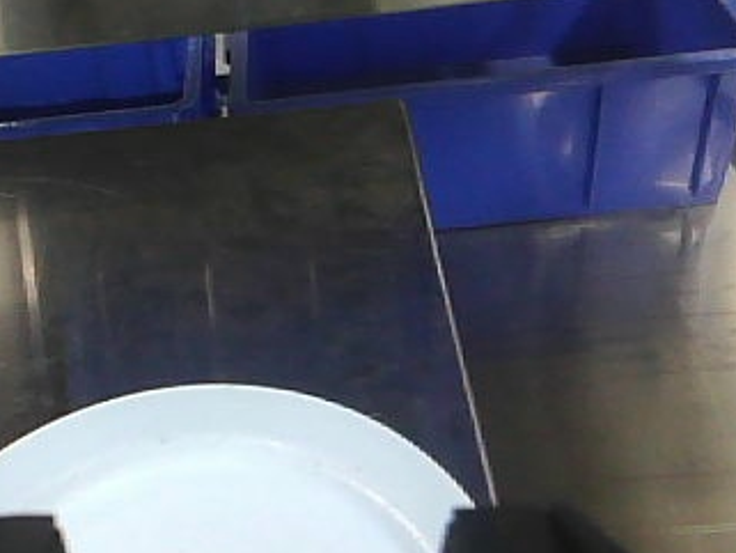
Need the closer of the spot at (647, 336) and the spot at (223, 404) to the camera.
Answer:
The spot at (223, 404)
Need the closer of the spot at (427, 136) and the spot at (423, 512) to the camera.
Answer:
The spot at (423, 512)
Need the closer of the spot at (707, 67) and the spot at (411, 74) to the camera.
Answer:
The spot at (707, 67)
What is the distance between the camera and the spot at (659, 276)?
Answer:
About 1.075 m
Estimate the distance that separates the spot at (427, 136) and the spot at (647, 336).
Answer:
About 0.261 m
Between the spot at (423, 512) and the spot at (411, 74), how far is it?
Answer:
About 0.923 m
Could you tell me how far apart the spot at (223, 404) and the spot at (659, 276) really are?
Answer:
About 0.766 m
